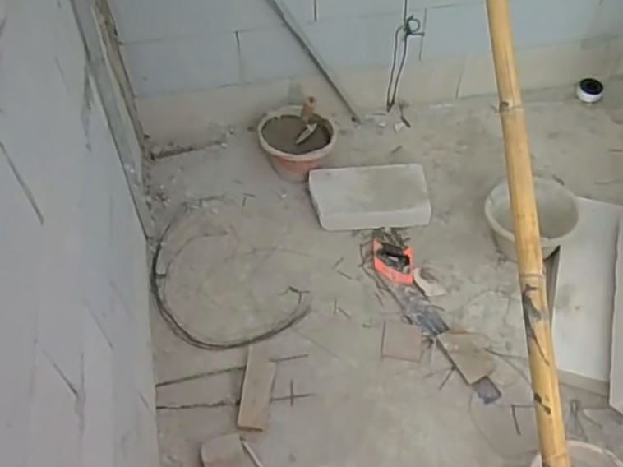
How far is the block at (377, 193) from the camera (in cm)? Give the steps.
Edge pixels: (312, 202), (429, 195)
Actual size ≈ 36.1 cm
Size in pixels = sqrt((429 - 312)^2 + (202 - 195)^2) = 117 px
Focal length ≈ 630 px
Distance = focal length * actual size / size in pixels = 630 * 36.1 / 117 = 194.4 cm
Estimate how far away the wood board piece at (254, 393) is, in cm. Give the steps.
Edge pixels: (263, 350), (250, 429)
Actual size ≈ 20.3 cm
Size in pixels = sqrt((263 - 250)^2 + (429 - 350)^2) = 80 px
Distance = focal length * actual size / size in pixels = 630 * 20.3 / 80 = 159.9 cm
